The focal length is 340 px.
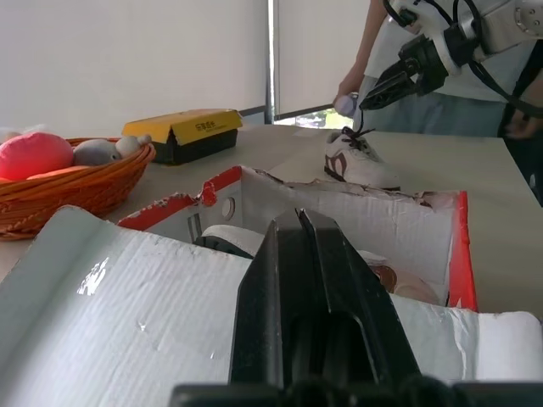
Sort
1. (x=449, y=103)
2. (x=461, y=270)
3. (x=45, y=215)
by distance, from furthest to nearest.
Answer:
(x=449, y=103)
(x=45, y=215)
(x=461, y=270)

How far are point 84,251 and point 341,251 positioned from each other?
6.30 inches

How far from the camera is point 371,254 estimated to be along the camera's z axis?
7.66 inches

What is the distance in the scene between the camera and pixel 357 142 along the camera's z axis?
483 millimetres

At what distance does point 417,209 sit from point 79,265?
223 millimetres

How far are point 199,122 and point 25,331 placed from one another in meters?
0.479

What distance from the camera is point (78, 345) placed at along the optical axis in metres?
0.142

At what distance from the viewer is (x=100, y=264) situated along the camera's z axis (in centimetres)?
16.8

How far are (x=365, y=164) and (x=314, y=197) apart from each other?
0.628 ft

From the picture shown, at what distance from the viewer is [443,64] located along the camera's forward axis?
1.219ft

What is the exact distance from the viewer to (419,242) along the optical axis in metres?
0.254

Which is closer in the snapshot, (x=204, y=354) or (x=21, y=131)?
(x=204, y=354)

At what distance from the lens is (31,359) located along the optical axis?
0.485 feet

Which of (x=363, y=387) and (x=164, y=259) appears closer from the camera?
(x=363, y=387)

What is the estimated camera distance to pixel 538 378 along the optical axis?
8.7cm

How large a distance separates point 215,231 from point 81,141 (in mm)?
390

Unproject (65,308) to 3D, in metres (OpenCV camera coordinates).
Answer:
(-0.098, 0.050, 0.159)

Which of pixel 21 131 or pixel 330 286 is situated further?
pixel 21 131

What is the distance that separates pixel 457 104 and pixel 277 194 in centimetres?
71.0

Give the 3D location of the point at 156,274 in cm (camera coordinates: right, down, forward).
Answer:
(-5.2, 3.2, 15.3)

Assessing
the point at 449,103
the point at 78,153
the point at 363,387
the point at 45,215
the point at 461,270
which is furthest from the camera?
the point at 449,103

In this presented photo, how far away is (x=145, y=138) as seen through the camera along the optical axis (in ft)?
1.430

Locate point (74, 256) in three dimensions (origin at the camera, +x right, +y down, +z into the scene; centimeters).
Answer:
(-10.6, 2.8, 18.0)
